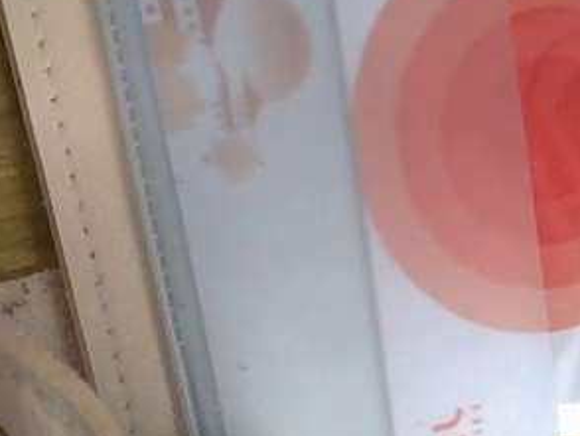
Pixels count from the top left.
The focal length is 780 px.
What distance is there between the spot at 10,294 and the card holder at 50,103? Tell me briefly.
Around 0.022 m, point to point.
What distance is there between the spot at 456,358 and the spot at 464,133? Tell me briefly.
Around 0.029 m, point to point.
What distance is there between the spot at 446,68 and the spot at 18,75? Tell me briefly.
Around 0.052 m, point to point.
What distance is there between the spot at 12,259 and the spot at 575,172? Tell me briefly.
Around 0.073 m, point to point.
